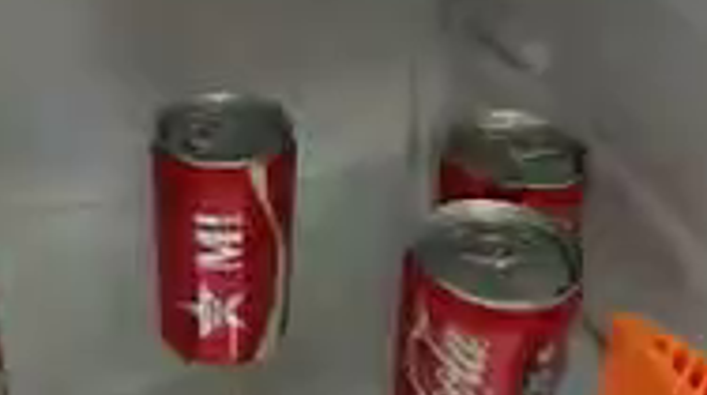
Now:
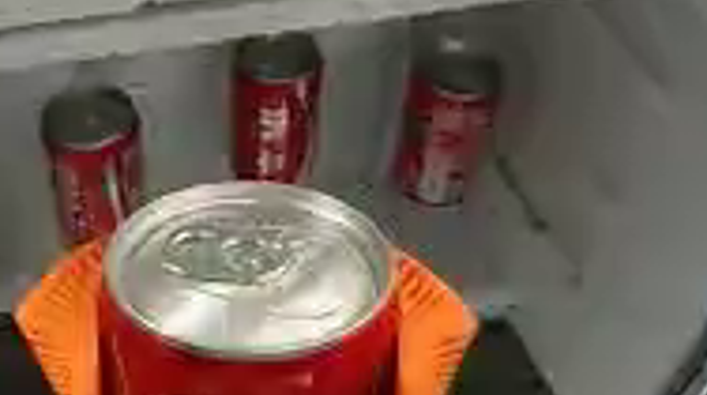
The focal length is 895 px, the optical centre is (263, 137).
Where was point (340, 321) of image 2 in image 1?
moved
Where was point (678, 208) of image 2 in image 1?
out of view
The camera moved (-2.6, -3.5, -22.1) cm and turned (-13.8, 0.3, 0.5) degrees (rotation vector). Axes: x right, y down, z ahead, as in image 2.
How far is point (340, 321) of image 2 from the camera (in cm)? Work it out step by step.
In image 1: it moved, so can't triangulate
Depth by eye ≈ 15.0 cm
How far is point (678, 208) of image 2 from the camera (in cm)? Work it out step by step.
In image 1: out of view, so can't triangulate
Depth by eye ≈ 45.5 cm
